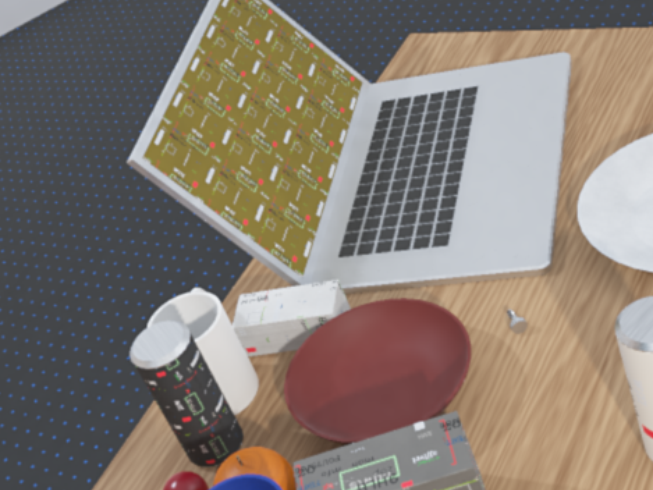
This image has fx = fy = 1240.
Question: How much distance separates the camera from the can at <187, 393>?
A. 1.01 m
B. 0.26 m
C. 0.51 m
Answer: A

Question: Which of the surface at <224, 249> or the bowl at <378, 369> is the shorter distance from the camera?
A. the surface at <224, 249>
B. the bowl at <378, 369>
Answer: B

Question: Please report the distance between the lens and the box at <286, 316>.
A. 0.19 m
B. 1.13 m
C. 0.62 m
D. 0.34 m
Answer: B

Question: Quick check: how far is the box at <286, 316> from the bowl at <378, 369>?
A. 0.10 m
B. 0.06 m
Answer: A

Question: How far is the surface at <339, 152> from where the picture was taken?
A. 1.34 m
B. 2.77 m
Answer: A

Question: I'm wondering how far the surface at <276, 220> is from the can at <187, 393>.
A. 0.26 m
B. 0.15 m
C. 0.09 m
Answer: A

